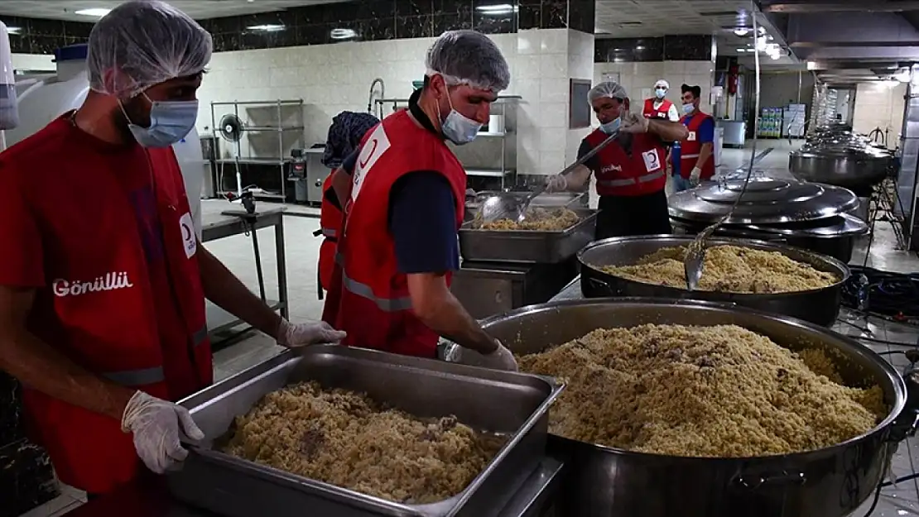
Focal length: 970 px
What is the depth value of the large metal pot at pixel (768,303), in meters?
2.75

wondering how long the large metal pot at pixel (768,303) is
Give it in meters.
0.80

Which has more distance from the camera: the worker stirring pot at pixel (416,212) or the man wearing white cap at pixel (624,165)?
man wearing white cap

